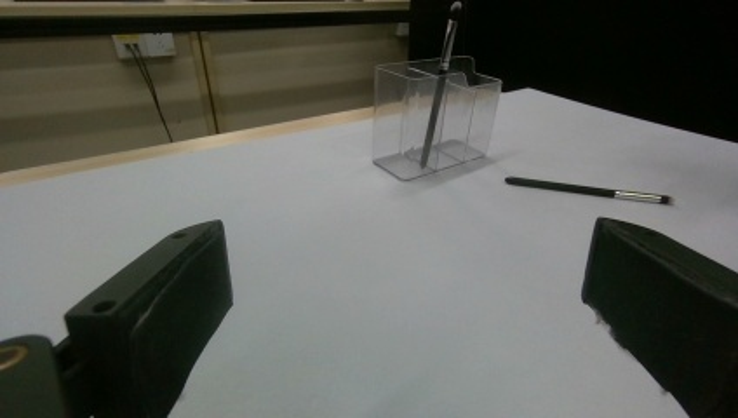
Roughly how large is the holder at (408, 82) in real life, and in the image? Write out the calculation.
Real span ≈ 12.0 cm
Opposite edges: (436, 60), (436, 171)
Span in pixels = 171 - 60 = 111 px
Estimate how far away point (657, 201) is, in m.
0.353
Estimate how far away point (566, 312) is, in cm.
23.5
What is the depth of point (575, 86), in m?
1.009
